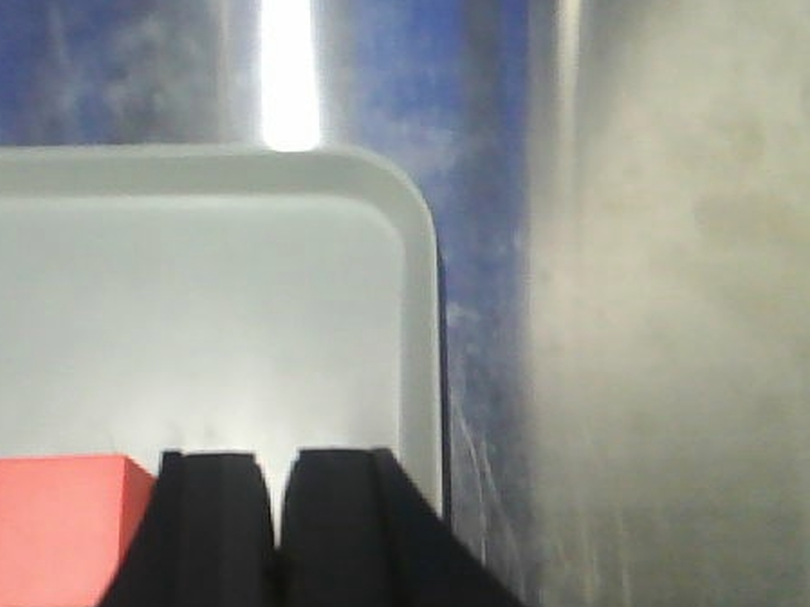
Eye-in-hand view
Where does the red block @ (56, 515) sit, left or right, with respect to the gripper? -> Left.
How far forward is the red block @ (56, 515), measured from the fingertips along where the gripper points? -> ~7.6 centimetres.
